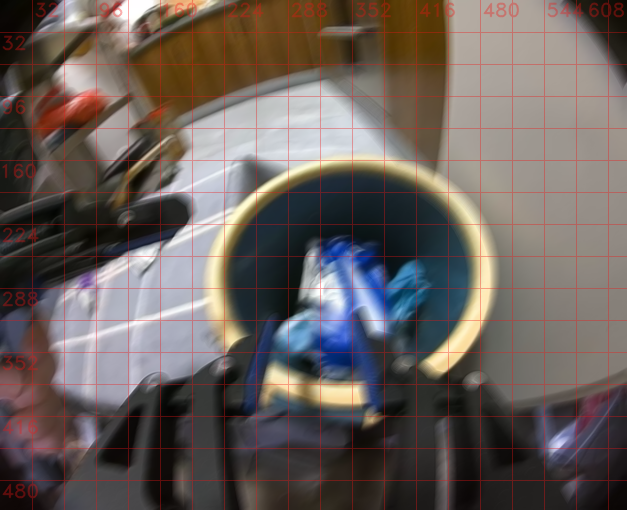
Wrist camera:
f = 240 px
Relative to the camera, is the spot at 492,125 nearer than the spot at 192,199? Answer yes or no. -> yes
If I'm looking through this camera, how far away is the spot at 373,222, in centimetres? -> 31.4 centimeters
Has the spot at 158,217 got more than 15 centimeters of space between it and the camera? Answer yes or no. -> no
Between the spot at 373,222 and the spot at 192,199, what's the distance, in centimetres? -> 28.6 centimeters
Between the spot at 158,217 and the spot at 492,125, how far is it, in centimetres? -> 25.4 centimeters
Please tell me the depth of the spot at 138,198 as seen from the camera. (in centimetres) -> 67.0 centimeters
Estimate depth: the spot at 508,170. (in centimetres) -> 14.5 centimeters
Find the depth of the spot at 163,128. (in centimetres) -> 85.4 centimeters
